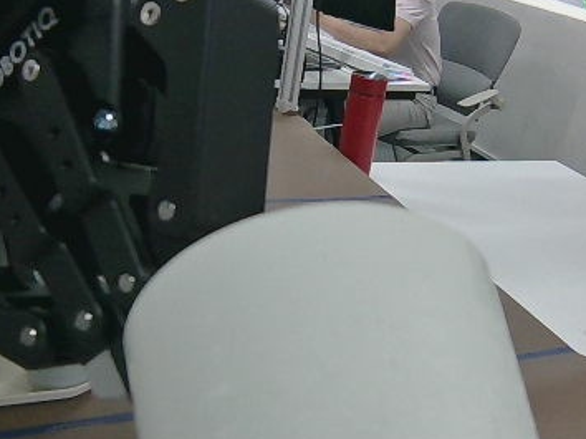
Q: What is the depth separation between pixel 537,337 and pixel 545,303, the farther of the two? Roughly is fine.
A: Approximately 30 centimetres.
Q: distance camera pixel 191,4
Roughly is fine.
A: Approximately 17 centimetres.
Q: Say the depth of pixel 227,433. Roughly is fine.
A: Approximately 12 centimetres.
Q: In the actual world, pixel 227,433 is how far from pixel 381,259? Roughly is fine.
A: Approximately 4 centimetres.
